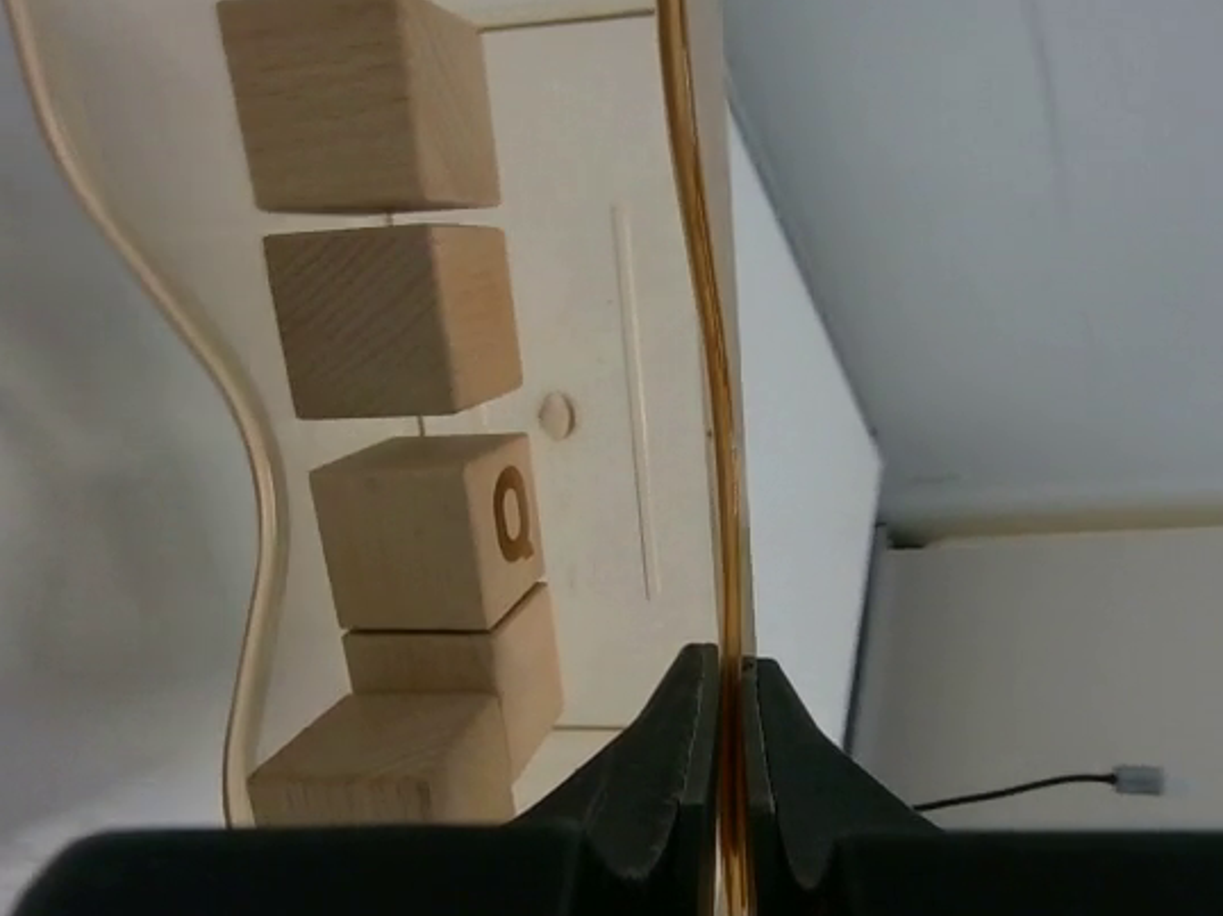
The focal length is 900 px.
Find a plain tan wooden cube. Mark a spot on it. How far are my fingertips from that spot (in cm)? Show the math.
Where the fingertips would meet: at (722, 668), depth ≈ 14.9 cm
Plain tan wooden cube: at (362, 96), depth ≈ 11.4 cm
Forward = object depth - fingertip depth = 11.4 - 14.9 = -3.5 cm
Right of the fingertips ≈ -4.6 cm
Down from the fingertips ≈ -7.8 cm
Straight-line distance = sqrt(forward^2 + right^2 + down^2) = sqrt((-3.5)^2 + (-4.6)^2 + (-7.8)^2) = 9.7 cm
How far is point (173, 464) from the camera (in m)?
0.187
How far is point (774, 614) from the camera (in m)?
0.479
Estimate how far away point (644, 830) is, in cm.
7.3
